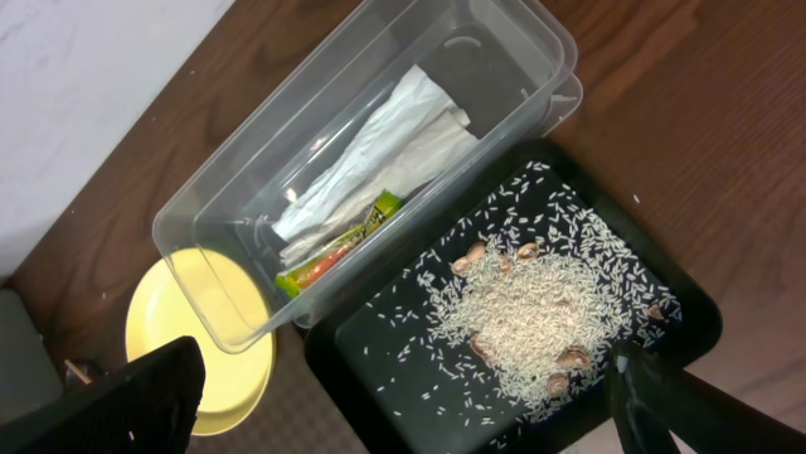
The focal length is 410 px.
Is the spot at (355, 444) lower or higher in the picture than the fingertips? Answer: lower
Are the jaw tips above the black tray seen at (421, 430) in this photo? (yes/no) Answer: yes
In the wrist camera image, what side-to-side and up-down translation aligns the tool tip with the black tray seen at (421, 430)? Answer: right by 0.018 m, down by 0.239 m
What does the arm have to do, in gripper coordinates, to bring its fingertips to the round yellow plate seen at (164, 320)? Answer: left by 0.259 m, down by 0.208 m, forward by 0.287 m
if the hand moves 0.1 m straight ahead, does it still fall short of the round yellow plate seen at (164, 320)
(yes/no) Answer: yes
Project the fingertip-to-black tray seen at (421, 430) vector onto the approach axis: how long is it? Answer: 0.177 m
